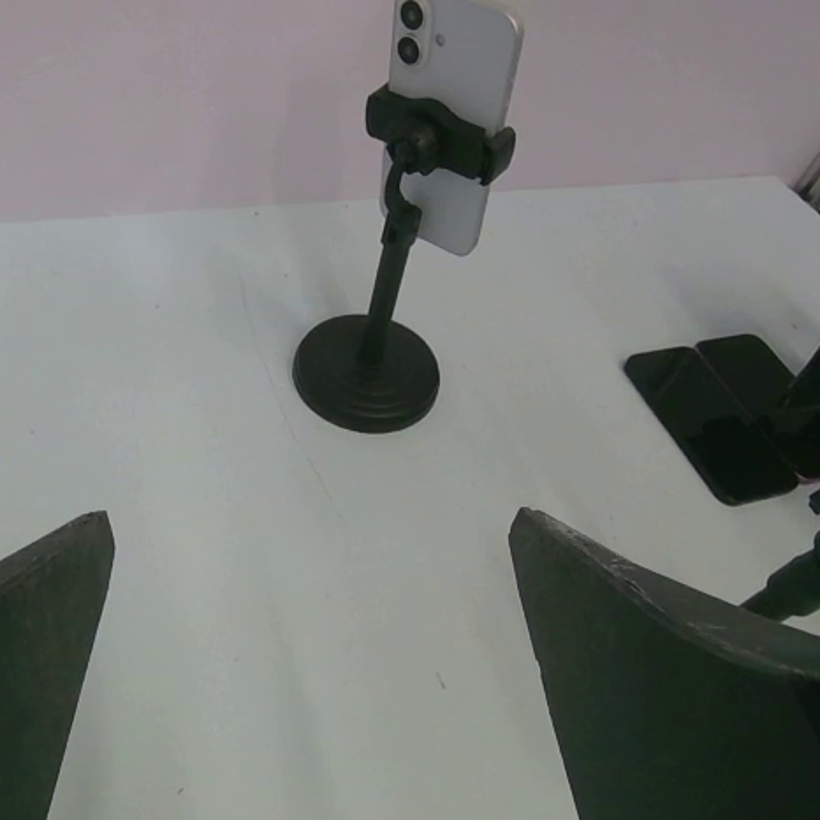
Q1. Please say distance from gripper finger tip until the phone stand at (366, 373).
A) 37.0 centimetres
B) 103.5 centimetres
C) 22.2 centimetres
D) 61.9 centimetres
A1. A

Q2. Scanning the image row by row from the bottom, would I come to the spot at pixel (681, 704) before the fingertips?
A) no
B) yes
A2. B

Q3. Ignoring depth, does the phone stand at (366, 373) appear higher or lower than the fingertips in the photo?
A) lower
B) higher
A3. B

